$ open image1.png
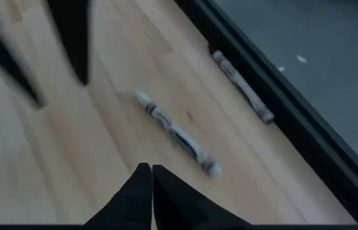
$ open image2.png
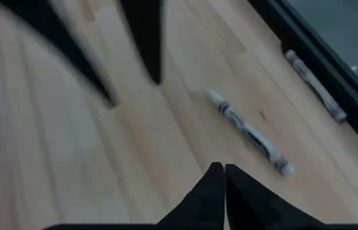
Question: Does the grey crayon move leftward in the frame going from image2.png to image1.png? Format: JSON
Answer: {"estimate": "yes"}

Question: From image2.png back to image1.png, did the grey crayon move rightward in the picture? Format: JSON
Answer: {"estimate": "no"}

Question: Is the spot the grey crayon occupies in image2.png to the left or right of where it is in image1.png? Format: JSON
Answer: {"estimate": "right"}

